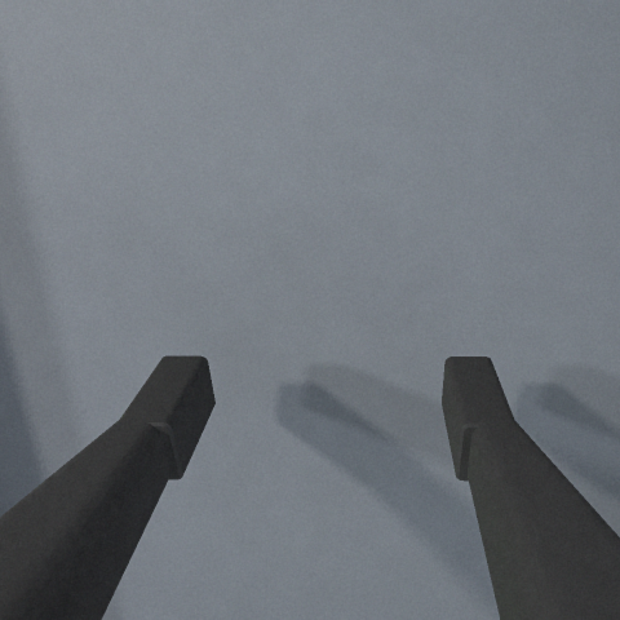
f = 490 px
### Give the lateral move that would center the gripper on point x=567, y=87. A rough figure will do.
2in to the right.

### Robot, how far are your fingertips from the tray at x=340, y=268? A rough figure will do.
1in.

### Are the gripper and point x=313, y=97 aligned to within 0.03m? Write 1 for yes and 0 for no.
0

